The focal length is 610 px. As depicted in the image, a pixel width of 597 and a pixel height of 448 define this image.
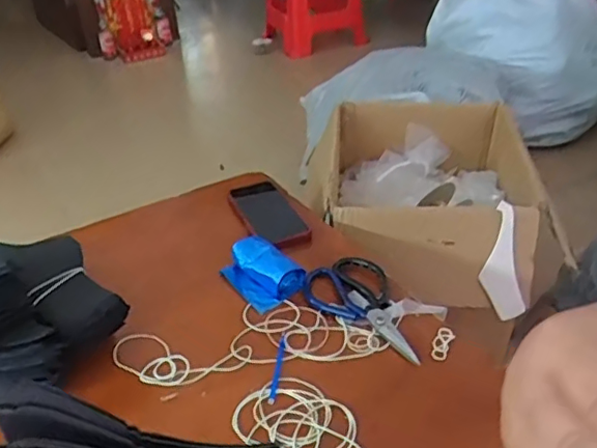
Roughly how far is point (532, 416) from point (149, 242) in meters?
0.686

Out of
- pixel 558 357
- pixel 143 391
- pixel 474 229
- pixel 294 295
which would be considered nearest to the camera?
pixel 558 357

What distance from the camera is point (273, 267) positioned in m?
0.772

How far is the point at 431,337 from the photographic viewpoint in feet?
2.313

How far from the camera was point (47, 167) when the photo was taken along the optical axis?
195.3 centimetres

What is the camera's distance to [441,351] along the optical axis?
68.3 cm

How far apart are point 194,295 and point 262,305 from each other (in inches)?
3.53

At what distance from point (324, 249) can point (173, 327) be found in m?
0.262

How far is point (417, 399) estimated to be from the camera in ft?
2.067

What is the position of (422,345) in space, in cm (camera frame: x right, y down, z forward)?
(14.1, 13.8, 69.1)

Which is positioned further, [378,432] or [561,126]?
[561,126]

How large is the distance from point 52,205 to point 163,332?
1.393 m

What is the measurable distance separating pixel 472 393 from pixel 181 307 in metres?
0.354

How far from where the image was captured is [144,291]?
76.0cm

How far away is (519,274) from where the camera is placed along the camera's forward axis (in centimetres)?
92.5

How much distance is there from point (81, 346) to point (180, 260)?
21.4 cm

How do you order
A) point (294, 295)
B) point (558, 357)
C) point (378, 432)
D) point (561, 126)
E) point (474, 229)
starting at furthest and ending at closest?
point (561, 126) → point (474, 229) → point (294, 295) → point (378, 432) → point (558, 357)

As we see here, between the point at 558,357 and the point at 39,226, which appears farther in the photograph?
the point at 39,226

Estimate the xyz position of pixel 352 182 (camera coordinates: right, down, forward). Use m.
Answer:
(0.110, -0.085, 1.232)

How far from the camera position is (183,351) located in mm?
698

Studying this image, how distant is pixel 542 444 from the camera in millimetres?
234

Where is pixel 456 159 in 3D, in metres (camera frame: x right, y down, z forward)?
(0.325, -0.133, 1.249)

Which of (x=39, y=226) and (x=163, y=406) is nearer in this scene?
(x=163, y=406)
